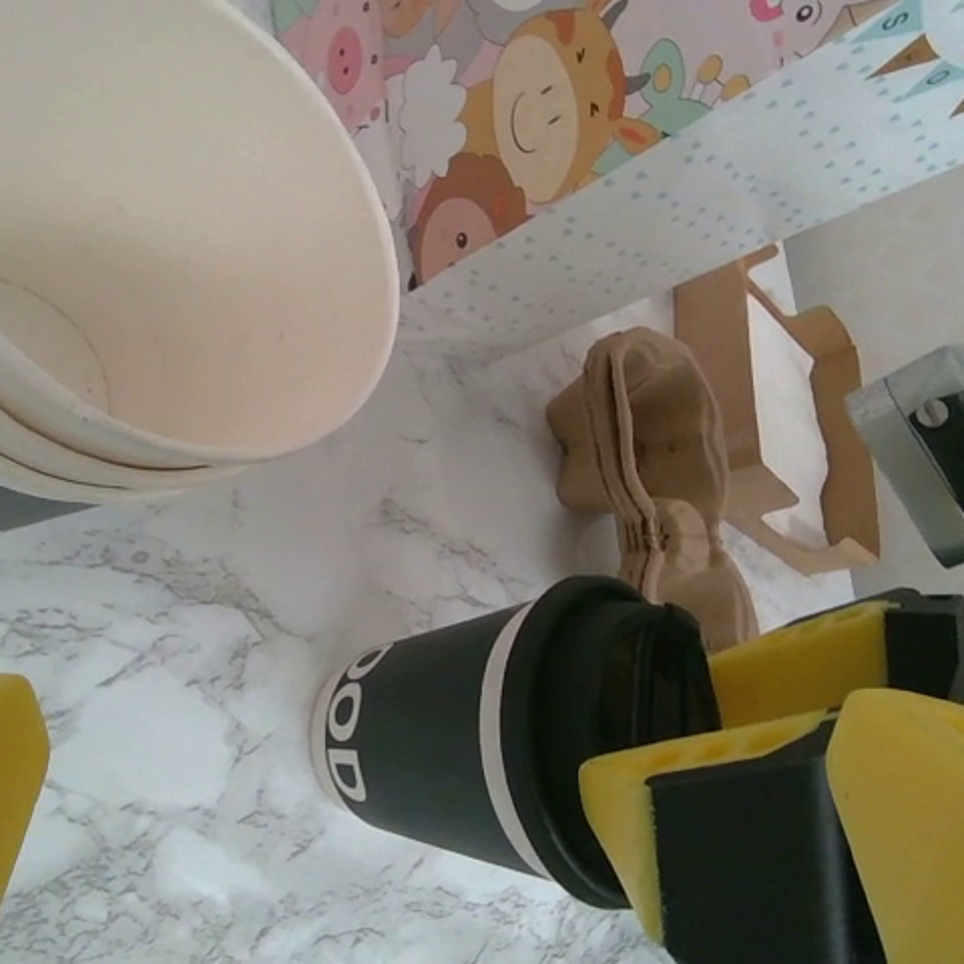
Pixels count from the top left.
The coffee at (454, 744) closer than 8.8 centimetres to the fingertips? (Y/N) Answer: N.
